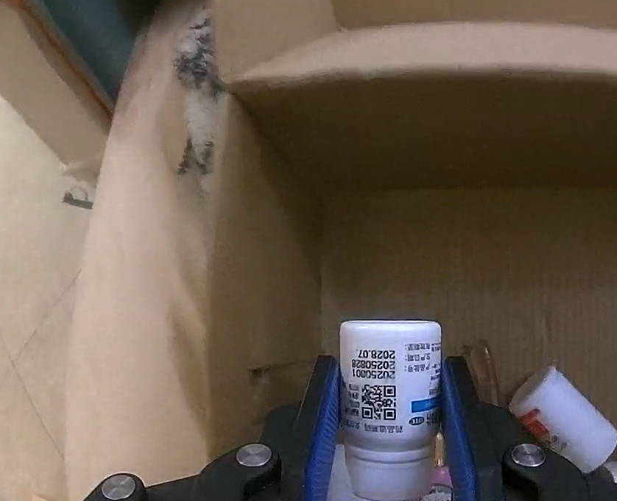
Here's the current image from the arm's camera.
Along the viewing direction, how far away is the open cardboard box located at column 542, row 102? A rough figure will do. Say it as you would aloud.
twelve centimetres
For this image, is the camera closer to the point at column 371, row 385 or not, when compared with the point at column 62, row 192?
yep
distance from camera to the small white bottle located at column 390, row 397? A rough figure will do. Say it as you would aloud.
ten centimetres
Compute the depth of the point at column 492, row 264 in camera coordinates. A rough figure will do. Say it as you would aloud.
nineteen centimetres
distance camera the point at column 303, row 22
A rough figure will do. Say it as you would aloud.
twenty centimetres
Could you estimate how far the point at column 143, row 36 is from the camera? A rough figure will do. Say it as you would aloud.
forty-four centimetres
